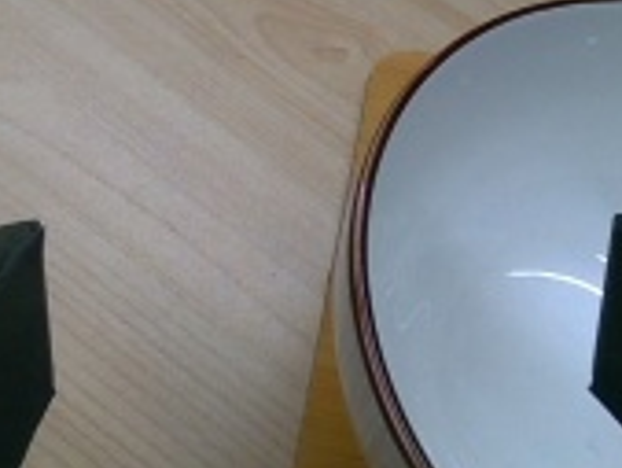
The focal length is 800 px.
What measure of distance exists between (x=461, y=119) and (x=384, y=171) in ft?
0.095

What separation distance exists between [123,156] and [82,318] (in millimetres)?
43

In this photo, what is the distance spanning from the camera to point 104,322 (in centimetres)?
17.6

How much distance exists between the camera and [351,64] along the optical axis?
0.223 meters

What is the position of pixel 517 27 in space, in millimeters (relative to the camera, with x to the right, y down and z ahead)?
(38, -38, 149)

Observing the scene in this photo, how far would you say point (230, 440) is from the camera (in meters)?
0.170

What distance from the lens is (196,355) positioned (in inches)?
6.96

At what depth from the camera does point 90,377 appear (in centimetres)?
17.0

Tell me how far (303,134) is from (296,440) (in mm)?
79

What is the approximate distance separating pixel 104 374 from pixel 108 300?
17mm

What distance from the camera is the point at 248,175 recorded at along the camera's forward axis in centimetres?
20.0

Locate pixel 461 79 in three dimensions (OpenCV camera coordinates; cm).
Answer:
(2.7, -2.8, 14.6)

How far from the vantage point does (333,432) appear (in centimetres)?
17.1

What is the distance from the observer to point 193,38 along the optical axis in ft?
0.711

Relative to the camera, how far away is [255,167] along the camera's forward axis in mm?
202

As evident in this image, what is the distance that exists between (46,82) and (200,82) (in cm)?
4.0

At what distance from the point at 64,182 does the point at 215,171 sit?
0.037m

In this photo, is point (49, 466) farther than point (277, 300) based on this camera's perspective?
No

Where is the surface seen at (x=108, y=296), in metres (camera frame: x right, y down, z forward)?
(-0.046, 0.014, 0.179)
